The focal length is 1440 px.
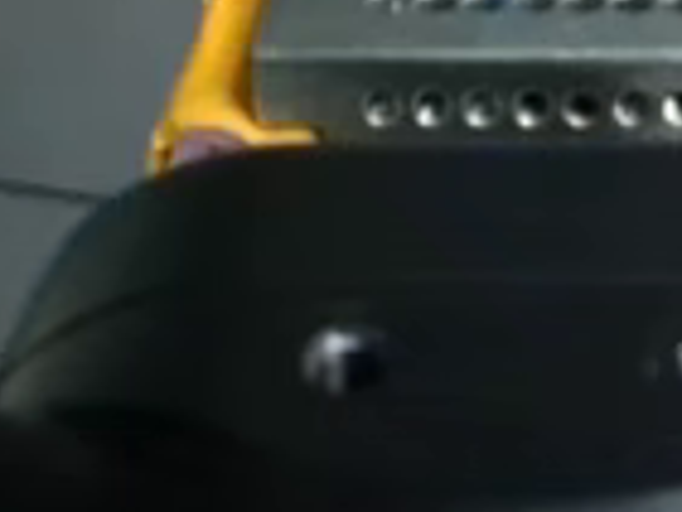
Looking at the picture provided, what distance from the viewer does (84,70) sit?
36.5 centimetres

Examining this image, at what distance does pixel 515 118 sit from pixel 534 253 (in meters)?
0.038

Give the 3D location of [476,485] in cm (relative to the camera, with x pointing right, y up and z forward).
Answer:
(0.7, -1.1, 7.0)

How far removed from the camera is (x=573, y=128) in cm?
12.1

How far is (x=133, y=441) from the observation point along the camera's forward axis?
7.6 centimetres

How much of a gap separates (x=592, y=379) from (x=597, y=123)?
0.162 ft

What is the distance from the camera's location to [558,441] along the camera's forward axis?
71 mm

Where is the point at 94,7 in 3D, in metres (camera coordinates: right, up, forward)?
(-0.060, 0.061, 0.357)

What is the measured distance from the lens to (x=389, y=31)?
121 millimetres

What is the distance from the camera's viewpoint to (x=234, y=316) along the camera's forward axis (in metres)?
0.082

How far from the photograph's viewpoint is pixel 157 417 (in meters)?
0.076

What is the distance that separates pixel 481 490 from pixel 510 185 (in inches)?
1.07

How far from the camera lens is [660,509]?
2.68 inches

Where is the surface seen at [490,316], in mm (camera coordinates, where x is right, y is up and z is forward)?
(8, -3, 80)

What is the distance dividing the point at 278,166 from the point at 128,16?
0.267m

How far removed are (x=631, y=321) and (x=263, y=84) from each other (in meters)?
0.052

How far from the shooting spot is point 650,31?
0.117 m

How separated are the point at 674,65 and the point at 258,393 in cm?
5.4
